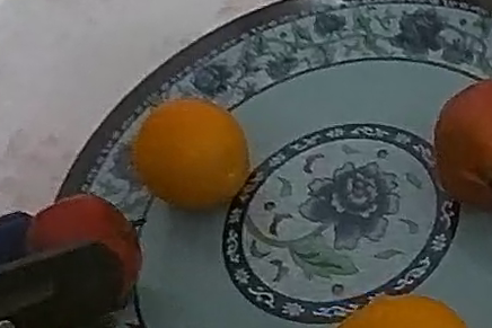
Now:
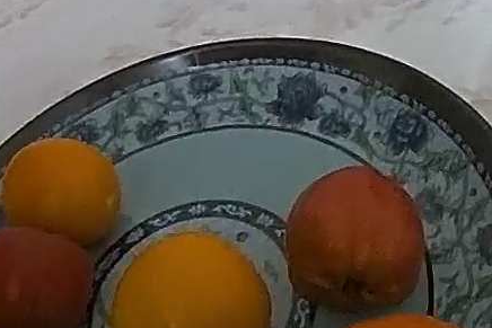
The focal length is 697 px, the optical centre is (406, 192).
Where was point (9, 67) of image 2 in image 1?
[119, 25]
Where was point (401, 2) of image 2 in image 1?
out of view
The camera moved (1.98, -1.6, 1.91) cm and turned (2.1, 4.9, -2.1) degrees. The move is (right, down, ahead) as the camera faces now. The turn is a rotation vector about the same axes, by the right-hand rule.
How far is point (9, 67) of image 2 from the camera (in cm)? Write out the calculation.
Match in image 1: (119, 25)
Lens distortion: too large to triangulate
Depth ≈ 26.4 cm
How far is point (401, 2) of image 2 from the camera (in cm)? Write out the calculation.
Match in image 1: out of view, so can't triangulate
Depth ≈ 26.4 cm
